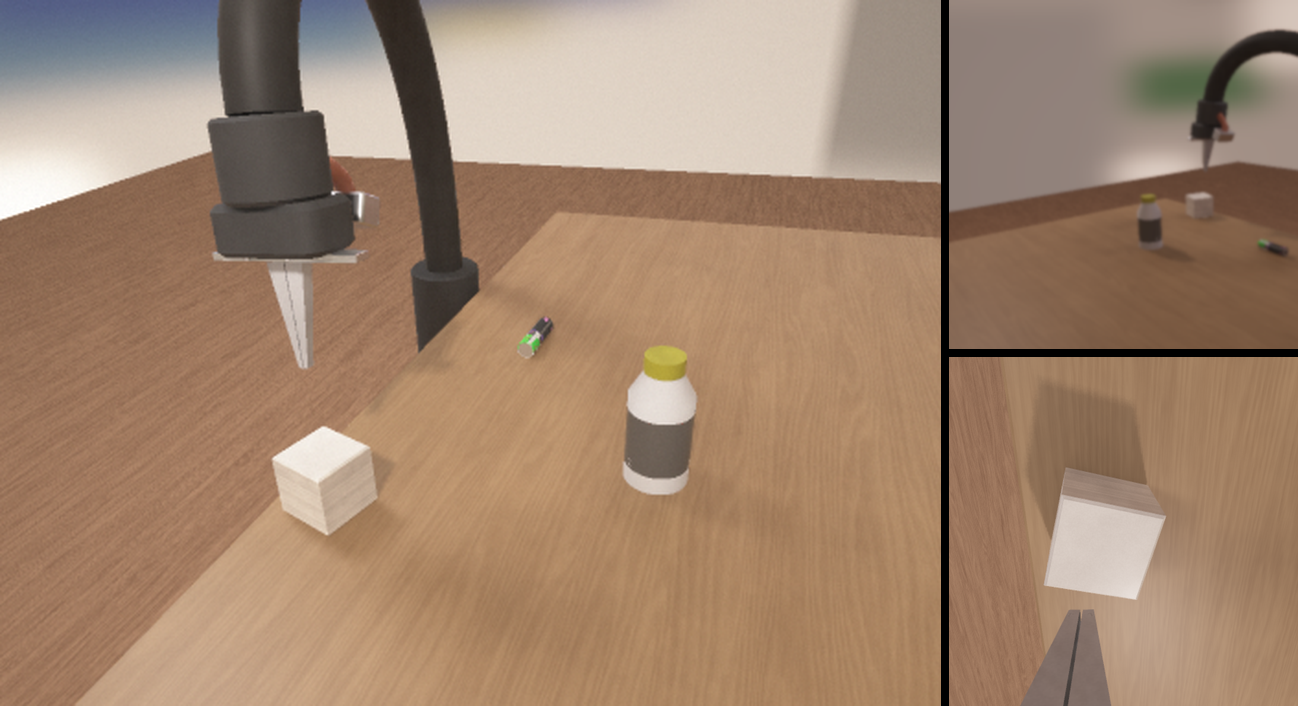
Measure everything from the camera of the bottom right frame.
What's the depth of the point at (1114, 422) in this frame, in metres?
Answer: 0.187 metres
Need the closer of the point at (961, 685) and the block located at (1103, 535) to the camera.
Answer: the block located at (1103, 535)
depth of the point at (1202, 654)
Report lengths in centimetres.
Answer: 27.6 centimetres
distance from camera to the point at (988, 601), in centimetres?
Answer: 125.3 centimetres
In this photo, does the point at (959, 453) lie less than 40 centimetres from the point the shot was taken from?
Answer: no
